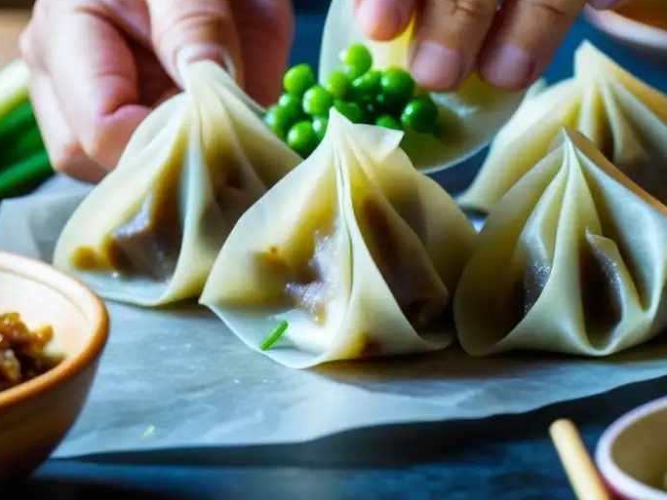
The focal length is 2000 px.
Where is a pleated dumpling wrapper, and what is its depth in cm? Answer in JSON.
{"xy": [593, 263], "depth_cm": 63.6}
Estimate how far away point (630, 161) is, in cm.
74.0
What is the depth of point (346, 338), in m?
0.615
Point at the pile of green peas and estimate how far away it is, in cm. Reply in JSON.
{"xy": [350, 100], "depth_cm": 68.6}
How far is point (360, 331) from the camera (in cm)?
61.6
